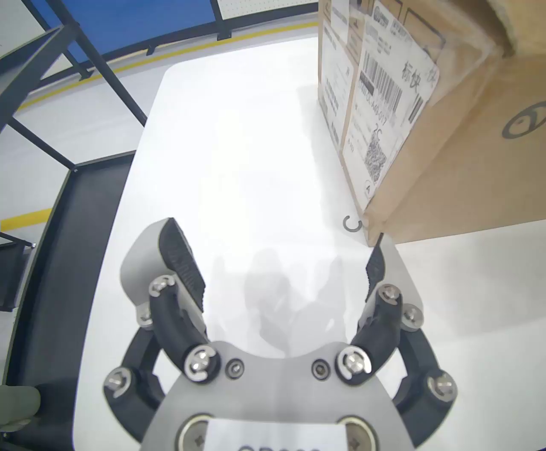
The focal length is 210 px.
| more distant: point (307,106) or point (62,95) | point (62,95) |
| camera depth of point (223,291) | 19 centimeters |
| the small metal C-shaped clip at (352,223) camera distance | 21 centimeters |
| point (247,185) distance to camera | 24 centimeters |
